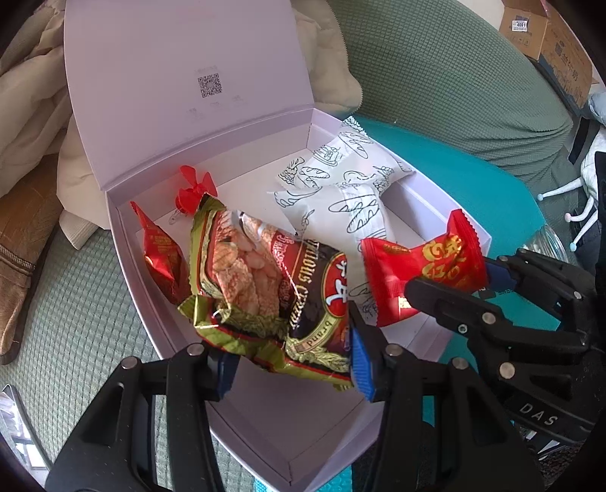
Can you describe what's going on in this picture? Black gripper jaws reach in over an open pale box that holds several packaged snacks. The box sits among cushions and fabric, with a teal surface beside it and a cardboard box in the upper corner.
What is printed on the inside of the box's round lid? The lid isn't round; it has straight edges, and a small square code is printed on it.
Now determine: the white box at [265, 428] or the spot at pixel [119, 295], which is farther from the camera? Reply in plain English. Comparing the spot at pixel [119, 295] and the white box at [265, 428], the more distant object is the spot at pixel [119, 295].
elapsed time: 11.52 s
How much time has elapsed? 11.52 s
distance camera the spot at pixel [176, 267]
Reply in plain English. From where the picture was taken, the spot at pixel [176, 267] is about 11.7 cm away.
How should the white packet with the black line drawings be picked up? Pinch it gently, without crushing it.
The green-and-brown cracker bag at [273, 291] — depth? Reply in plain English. The distance from the camera to the green-and-brown cracker bag at [273, 291] is 8.7 cm.
